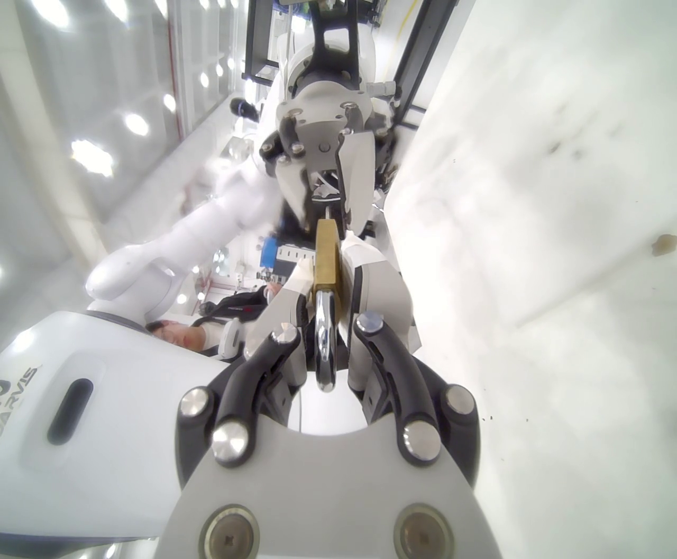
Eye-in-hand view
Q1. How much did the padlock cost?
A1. The photo can't tell us what the padlock cost.

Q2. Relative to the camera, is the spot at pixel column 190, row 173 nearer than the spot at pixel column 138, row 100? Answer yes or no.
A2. no

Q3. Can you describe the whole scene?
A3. Two robotic grippers meet around a padlock in a bright indoor space with many ceiling lights. A white robot arm and part of a person are visible on the left, and a pale, lightly marked surface fills the right side.

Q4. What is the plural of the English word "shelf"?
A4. The plural of "shelf" is "shelves".

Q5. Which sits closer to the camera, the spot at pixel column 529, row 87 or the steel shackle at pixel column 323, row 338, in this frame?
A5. The steel shackle at pixel column 323, row 338 is closer.

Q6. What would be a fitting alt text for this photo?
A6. A robot gripper holds a brass-colored padlock while a second gripper faces it from the other side.

